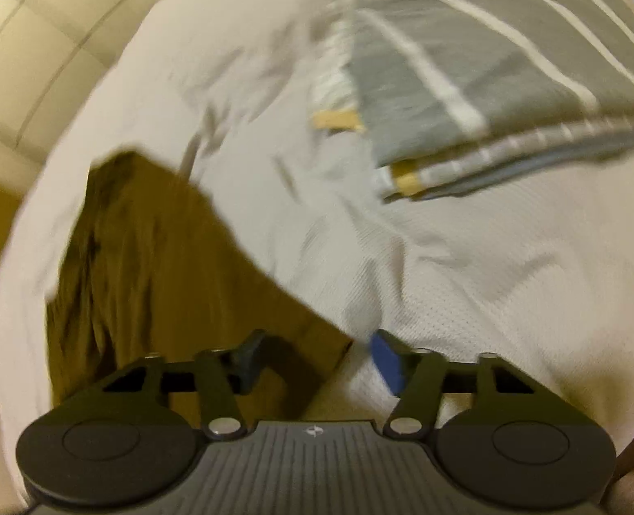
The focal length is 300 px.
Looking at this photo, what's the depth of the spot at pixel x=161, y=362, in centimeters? 7.9 cm
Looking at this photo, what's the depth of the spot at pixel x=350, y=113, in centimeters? 19.9 cm
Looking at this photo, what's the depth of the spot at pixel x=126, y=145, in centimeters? 40.7 cm
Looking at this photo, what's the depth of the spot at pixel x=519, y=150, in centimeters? 13.1 cm
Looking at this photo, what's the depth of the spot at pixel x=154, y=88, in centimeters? 43.4 cm
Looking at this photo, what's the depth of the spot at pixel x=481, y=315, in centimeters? 12.8 cm
